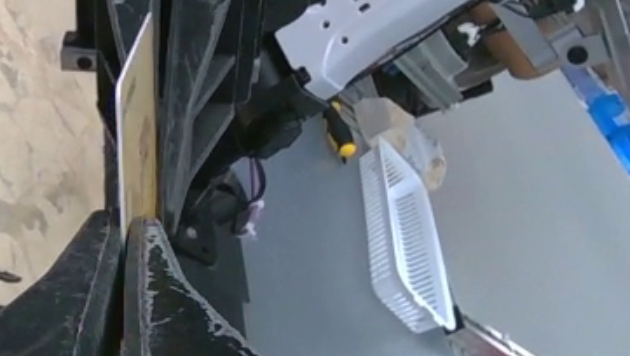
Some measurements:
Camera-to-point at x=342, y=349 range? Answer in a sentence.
The distance between the camera and the point at x=342, y=349 comes out to 2.4 feet.
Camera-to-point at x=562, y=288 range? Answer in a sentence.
From the lens, the point at x=562, y=288 is about 9.1 feet away.
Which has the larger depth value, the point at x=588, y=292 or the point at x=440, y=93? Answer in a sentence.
When the point at x=588, y=292 and the point at x=440, y=93 are compared by camera distance, the farther is the point at x=588, y=292.
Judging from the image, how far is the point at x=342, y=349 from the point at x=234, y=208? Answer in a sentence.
The distance separating the point at x=342, y=349 and the point at x=234, y=208 is roughly 0.6 feet.
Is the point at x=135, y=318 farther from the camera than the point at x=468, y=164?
No
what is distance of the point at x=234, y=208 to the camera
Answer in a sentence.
The image puts the point at x=234, y=208 at a depth of 2.2 feet.
